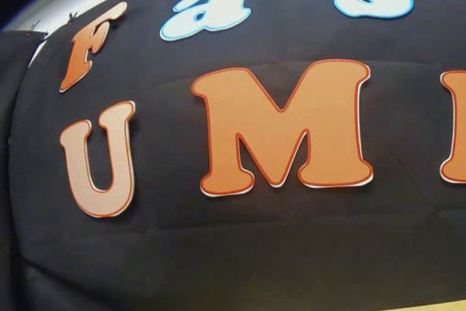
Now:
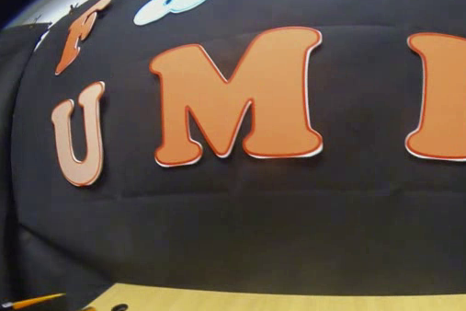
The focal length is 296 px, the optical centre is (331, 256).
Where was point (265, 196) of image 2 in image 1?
[315, 222]
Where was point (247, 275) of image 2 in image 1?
[292, 299]
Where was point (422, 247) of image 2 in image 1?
[451, 259]
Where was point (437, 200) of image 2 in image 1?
[463, 217]
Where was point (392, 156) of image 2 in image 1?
[427, 182]
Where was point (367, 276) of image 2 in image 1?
[405, 289]
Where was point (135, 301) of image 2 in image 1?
out of view
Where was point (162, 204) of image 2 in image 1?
[201, 233]
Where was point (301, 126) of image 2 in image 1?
[355, 157]
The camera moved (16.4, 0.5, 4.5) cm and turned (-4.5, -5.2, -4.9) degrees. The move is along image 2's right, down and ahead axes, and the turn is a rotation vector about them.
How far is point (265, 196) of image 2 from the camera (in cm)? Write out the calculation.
Same point in image 1: (315, 222)
Lens distortion: too large to triangulate
Estimated depth ~ 57.7 cm
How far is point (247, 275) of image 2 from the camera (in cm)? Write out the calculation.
Same point in image 1: (292, 299)
Lens distortion: too large to triangulate
Estimated depth ~ 69.5 cm
